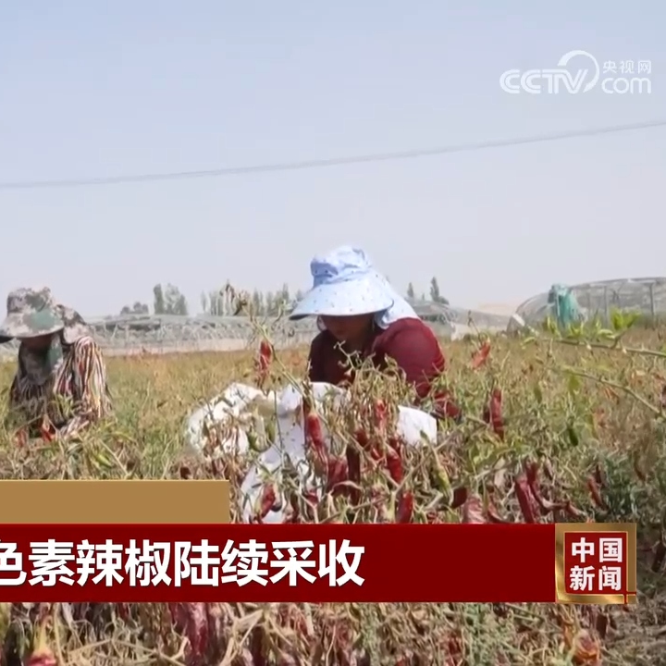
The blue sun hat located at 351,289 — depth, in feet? 15.5 ft.
